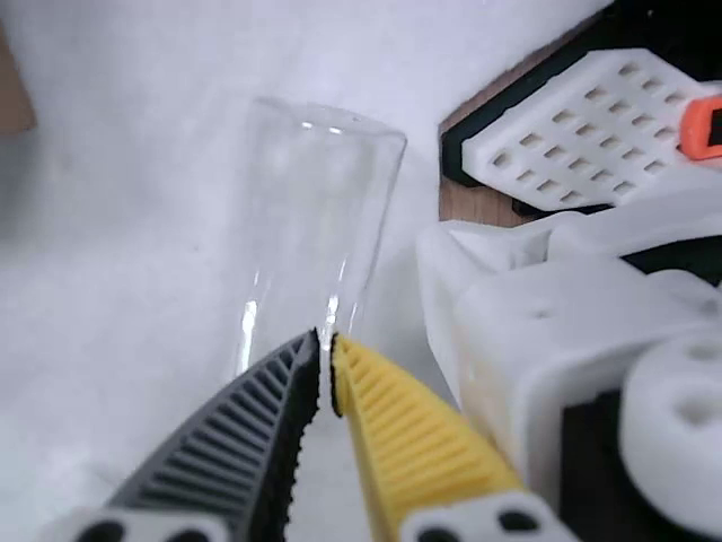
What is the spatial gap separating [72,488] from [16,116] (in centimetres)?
14.4

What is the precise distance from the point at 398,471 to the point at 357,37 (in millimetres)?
120

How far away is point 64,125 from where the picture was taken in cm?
15.3

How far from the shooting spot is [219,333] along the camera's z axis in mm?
185

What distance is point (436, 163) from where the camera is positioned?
168 millimetres

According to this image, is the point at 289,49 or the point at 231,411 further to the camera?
the point at 289,49

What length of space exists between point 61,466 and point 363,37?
19.4 cm

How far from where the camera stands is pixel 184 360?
0.187m

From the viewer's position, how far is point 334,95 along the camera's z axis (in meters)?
0.156

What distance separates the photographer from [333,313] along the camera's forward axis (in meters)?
0.187

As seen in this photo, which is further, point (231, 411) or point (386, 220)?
point (386, 220)

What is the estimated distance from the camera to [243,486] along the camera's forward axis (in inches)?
3.41

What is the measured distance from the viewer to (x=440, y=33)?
0.151 metres

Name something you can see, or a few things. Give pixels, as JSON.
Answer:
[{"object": "clear bottle", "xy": [322, 203]}]

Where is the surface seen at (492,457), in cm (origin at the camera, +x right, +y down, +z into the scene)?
(2.5, 3.5, 9.6)

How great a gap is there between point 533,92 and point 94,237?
0.478 ft

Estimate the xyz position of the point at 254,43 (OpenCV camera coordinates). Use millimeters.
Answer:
(-30, -67, 148)

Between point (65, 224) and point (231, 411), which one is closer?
point (231, 411)
